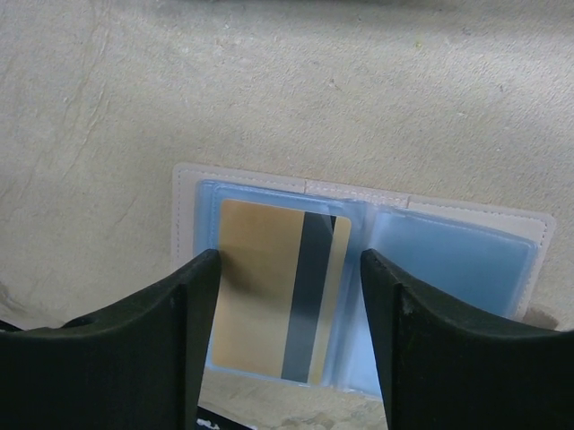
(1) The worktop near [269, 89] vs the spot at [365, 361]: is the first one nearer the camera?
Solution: Yep
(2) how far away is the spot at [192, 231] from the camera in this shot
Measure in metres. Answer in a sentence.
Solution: Measured from the camera, the spot at [192, 231] is 0.164 m away.
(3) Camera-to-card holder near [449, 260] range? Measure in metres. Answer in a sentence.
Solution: The z-distance from the camera to the card holder near [449, 260] is 0.152 m.
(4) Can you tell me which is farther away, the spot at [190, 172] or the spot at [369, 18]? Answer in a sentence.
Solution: Between the spot at [190, 172] and the spot at [369, 18], the one lying at greater depth is the spot at [190, 172].
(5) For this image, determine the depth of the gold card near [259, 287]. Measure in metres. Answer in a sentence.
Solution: The image puts the gold card near [259, 287] at a depth of 0.165 m.
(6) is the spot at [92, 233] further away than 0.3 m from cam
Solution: Nope
